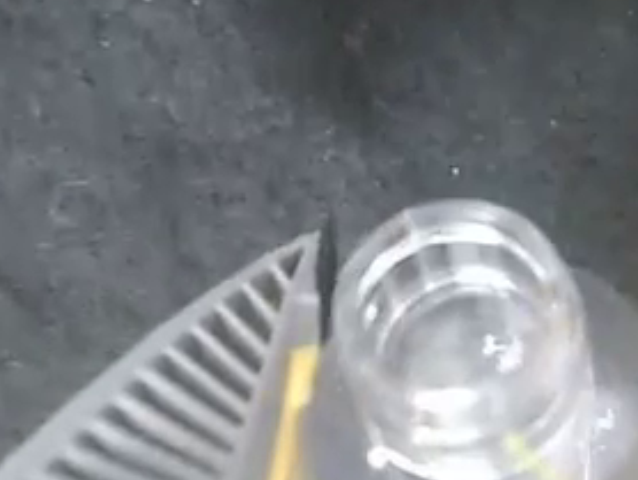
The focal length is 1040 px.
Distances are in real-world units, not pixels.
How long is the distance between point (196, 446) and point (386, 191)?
0.174ft

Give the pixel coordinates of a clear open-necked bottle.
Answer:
[457, 327]

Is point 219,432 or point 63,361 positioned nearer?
point 219,432

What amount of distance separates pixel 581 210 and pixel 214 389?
62mm

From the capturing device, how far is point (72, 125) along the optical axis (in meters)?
0.14

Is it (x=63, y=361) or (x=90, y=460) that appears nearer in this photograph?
(x=90, y=460)

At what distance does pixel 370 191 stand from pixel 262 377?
4.2 cm

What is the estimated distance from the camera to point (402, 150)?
0.454ft

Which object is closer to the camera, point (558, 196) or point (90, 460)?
point (90, 460)

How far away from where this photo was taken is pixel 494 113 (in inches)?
5.31

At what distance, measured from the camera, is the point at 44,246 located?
5.87 inches

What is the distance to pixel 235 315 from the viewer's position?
11.4 centimetres

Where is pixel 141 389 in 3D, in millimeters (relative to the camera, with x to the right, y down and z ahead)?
(-17, 14, 105)

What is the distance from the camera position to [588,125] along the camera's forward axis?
13.5 cm

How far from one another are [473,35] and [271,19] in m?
0.03

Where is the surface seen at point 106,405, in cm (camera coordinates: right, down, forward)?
(-1.9, 1.5, 10.2)

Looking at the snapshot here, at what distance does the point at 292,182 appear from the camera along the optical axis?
14.2 centimetres

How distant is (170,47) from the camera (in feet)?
0.43
